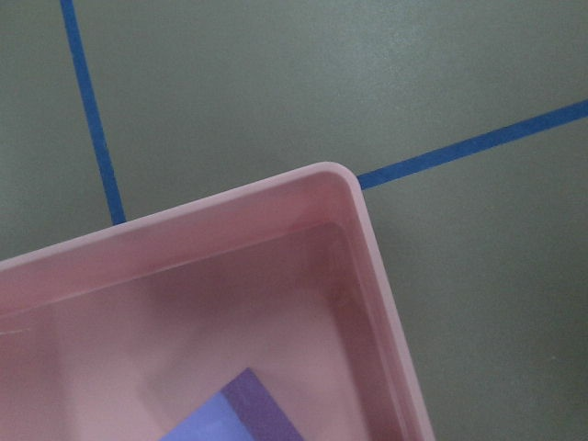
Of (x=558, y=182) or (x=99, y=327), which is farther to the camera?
(x=99, y=327)

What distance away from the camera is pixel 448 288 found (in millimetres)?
262

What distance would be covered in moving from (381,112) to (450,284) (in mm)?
120

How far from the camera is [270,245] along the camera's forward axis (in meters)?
0.280

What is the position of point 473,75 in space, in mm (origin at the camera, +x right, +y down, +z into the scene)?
(117, -94, 277)

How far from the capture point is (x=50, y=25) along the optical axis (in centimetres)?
32.9

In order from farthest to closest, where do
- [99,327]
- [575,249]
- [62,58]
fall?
[62,58] > [99,327] > [575,249]

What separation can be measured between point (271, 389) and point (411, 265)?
0.386 feet

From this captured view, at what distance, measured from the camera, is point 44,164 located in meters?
0.314

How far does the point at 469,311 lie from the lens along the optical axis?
0.849ft

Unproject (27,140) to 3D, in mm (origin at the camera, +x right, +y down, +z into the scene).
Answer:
(-202, -60, 319)

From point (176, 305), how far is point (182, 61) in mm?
175

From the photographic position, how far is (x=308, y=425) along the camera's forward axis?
0.261m

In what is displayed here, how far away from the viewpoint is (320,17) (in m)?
0.297

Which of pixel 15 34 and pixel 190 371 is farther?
pixel 15 34

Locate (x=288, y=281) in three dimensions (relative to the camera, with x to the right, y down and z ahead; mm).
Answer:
(-3, 41, 275)

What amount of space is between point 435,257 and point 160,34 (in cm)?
25.2

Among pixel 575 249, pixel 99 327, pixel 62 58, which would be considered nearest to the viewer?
pixel 575 249

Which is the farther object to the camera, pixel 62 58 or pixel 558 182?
pixel 62 58

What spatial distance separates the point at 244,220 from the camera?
0.232 meters

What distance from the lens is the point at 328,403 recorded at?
0.858 ft

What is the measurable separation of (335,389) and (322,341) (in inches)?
1.17

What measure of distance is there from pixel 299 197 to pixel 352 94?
10.5cm
